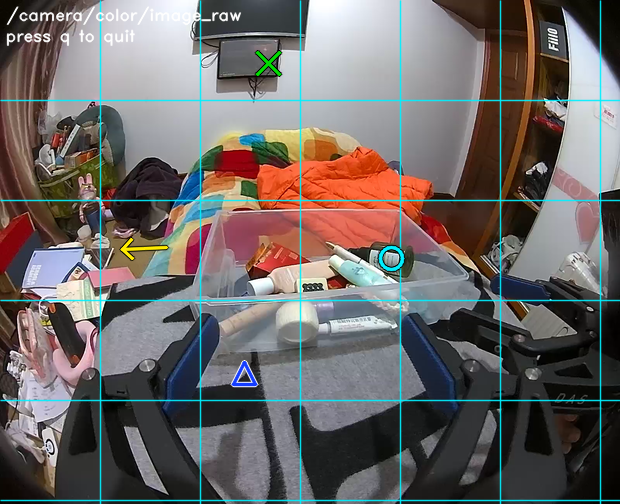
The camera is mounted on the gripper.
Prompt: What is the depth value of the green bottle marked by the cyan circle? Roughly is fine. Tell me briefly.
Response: Approximately 28 cm.

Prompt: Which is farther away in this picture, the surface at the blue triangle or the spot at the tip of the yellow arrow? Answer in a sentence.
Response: The spot at the tip of the yellow arrow lies farther out.

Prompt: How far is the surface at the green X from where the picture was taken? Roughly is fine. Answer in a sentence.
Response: The surface at the green X sits about 117 cm away.

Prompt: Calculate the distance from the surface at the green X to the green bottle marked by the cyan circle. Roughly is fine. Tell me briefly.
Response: Best guess: 155 cm.

